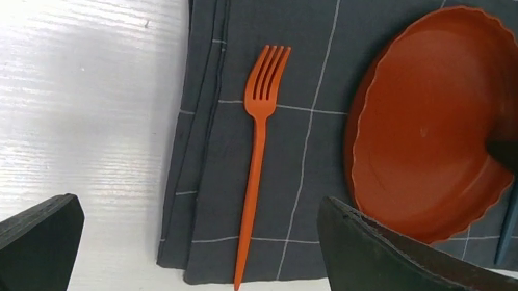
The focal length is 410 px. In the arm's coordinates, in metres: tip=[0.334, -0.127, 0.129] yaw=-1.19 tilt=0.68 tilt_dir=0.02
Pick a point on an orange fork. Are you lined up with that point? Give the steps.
Orange fork: pixel (262, 86)
Where the gripper would land, going straight down: (154, 136)
Offset right in the picture ≈ 0.067 m
Offset up in the picture ≈ 0.031 m
Picture right, in the arm's axes = (cos(yaw), sin(yaw)) = (cos(-1.19), sin(-1.19)) = (0.372, -0.928)
Picture up, in the arm's axes = (-sin(yaw), cos(yaw)) = (0.928, 0.372)
Move = offset right · picture right + offset up · picture up = 0.067 · (0.372, -0.928) + 0.031 · (0.928, 0.372) = (0.054, -0.051) m
Goal = tip + move = (0.334, -0.127) + (0.054, -0.051) = (0.388, -0.178) m
Distance to move = √(0.054² + (-0.051)²) = 0.074 m
Lined up (within 0.02 m)? 0.074 ≥ 0.02, so no
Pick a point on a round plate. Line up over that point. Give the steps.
Round plate: pixel (447, 88)
Where the gripper would land, going straight down: (154, 136)
Offset right in the picture ≈ 0.219 m
Offset up in the picture ≈ 0.027 m
Picture right, in the arm's axes = (cos(yaw), sin(yaw)) = (cos(-1.19), sin(-1.19)) = (0.372, -0.928)
Picture up, in the arm's axes = (-sin(yaw), cos(yaw)) = (0.928, 0.372)
Move = offset right · picture right + offset up · picture up = 0.219 · (0.372, -0.928) + 0.027 · (0.928, 0.372) = (0.107, -0.193) m
Goal = tip + move = (0.334, -0.127) + (0.107, -0.193) = (0.441, -0.320) m
Distance to move = √(0.107² + (-0.193)²) = 0.221 m
Lined up before the move (within 0.02 m)? 0.221 ≥ 0.02, so no
